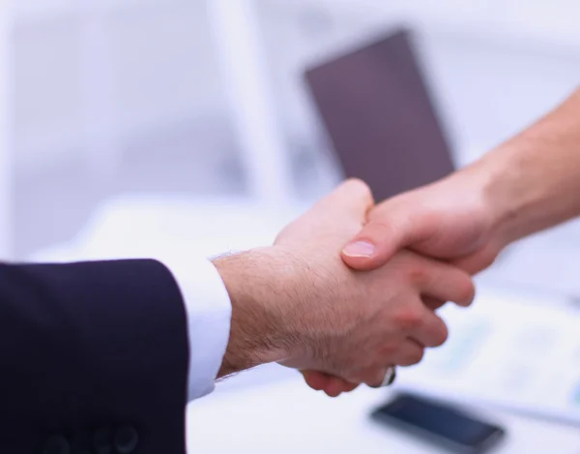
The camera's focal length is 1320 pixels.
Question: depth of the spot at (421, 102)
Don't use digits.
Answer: thirty-nine inches

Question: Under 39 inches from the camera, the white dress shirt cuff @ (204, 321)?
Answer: yes

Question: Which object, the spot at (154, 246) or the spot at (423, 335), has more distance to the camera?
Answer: the spot at (154, 246)

